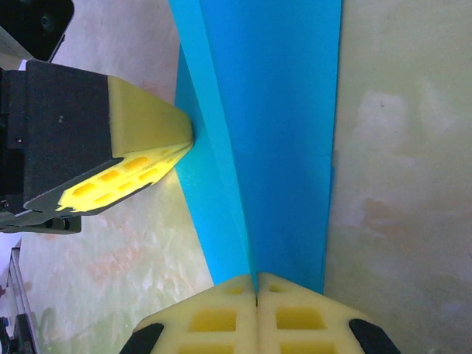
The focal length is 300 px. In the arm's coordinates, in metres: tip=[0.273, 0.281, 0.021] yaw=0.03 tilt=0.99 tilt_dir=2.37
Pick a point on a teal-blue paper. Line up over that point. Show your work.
Teal-blue paper: at (259, 42)
Going straight down, the gripper lands at: (278, 284)
Gap right in the picture ≈ 0.005 m (measured parallel to the ground, though from here the point appears left of the landing spot)
Gap up in the picture ≈ 0.082 m
Picture right, in the arm's axes = (cos(yaw), sin(yaw)) = (cos(0.03), sin(0.03)) = (1.000, 0.030)
Picture up, in the arm's axes = (-sin(yaw), cos(yaw)) = (-0.030, 1.000)
Move = gap right × picture right + gap up × picture up = 0.005 × (1.000, 0.030) + 0.082 × (-0.030, 1.000) = (0.003, 0.082) m
Target = tip + move = (0.273, 0.281) + (0.003, 0.082) = (0.276, 0.363) m
Distance to move = √(0.003² + 0.082²) = 0.082 m
Already lined up (within 0.02 m)? 0.082 ≥ 0.02, so no
